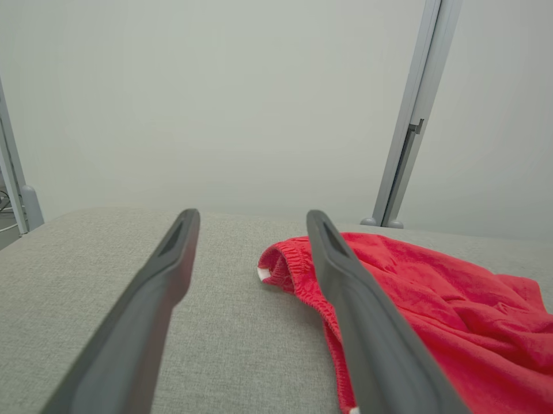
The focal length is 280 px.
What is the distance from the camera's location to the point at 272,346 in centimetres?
23.9

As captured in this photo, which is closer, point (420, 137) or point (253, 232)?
point (253, 232)

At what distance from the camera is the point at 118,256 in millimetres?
333

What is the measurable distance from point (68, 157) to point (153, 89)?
32.8 cm

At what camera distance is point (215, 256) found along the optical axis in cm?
34.5

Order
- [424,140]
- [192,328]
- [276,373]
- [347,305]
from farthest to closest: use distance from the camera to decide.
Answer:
[424,140] → [192,328] → [276,373] → [347,305]

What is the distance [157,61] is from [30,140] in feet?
1.453

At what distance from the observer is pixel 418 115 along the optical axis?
2.167ft

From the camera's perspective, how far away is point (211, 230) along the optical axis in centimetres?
40.7

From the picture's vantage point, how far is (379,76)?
62.2 centimetres

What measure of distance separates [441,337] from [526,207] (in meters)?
0.730

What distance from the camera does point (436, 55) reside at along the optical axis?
23.68 inches

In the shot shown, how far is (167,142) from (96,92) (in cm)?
20.7

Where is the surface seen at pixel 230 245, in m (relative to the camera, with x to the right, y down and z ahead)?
(-0.060, 0.051, 0.370)

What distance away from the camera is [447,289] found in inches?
10.98

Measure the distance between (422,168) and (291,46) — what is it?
16.74 inches

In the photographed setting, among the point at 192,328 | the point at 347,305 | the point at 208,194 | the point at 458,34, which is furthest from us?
the point at 208,194

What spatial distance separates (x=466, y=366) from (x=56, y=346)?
32.5 cm

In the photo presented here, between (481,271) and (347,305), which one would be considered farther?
(481,271)

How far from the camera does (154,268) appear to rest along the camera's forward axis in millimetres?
75

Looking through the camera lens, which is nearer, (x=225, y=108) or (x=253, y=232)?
(x=253, y=232)

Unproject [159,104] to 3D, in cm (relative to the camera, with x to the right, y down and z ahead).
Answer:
(-28.3, -25.0, 66.7)

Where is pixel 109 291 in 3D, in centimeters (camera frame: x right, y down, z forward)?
(-16.9, 8.6, 28.0)
